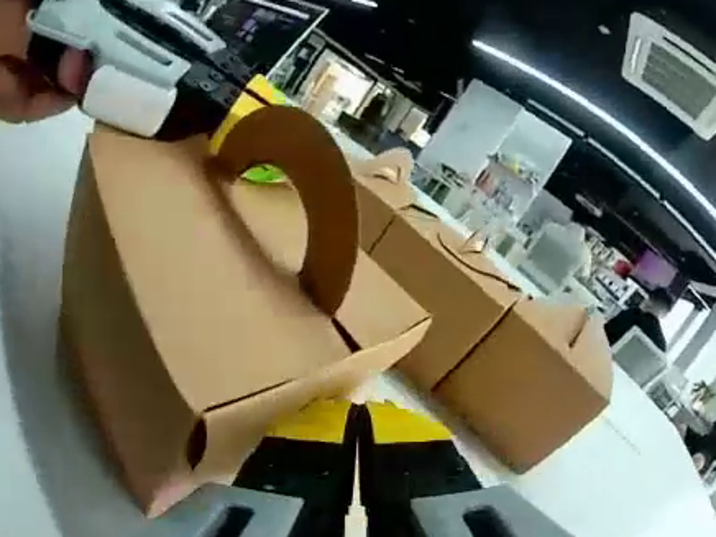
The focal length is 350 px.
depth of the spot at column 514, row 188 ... 3547 mm
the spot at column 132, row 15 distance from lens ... 91 mm
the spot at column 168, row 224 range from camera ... 76 mm
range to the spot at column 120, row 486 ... 78 mm
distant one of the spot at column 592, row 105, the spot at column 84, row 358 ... the spot at column 592, row 105
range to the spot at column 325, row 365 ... 75 mm
